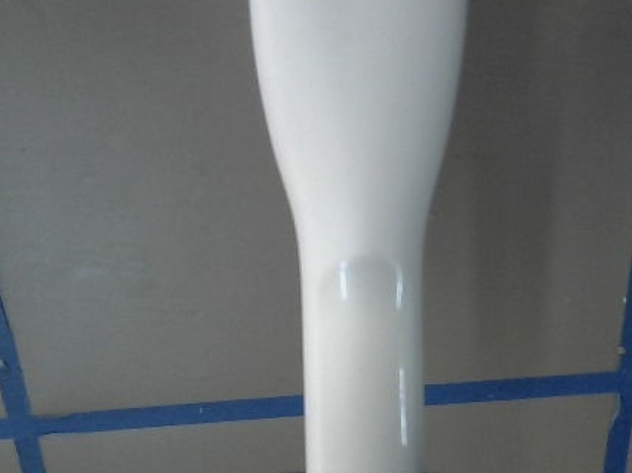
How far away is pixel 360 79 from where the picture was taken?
116 mm

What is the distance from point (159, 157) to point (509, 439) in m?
0.18

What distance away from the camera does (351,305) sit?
12.3 centimetres

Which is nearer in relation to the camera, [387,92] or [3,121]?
[387,92]

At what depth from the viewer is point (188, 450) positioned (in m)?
0.28

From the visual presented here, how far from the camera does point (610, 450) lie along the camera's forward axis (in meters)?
0.29

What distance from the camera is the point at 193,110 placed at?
23.3 centimetres

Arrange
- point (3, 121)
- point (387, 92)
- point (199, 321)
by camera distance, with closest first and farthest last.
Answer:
point (387, 92) → point (3, 121) → point (199, 321)

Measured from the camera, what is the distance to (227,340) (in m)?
0.26

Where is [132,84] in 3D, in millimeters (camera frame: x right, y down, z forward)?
(-61, -50, 229)

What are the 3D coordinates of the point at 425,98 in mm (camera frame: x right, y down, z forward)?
(19, -24, 120)

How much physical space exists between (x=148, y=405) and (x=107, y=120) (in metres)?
0.11

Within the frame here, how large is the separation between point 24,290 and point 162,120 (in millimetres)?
83

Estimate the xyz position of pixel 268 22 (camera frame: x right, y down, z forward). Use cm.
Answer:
(-0.8, -3.7, 12.1)

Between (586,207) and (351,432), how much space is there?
0.539ft

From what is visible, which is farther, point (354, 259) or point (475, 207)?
point (475, 207)

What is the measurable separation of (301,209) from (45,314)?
6.46 inches

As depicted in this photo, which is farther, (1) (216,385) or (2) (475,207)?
(1) (216,385)

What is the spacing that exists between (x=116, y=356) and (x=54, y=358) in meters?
0.02

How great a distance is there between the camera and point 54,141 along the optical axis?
0.23 metres

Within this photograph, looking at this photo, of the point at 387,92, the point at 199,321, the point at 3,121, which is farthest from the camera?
the point at 199,321

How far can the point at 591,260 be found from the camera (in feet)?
0.85

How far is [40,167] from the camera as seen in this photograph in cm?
23.6
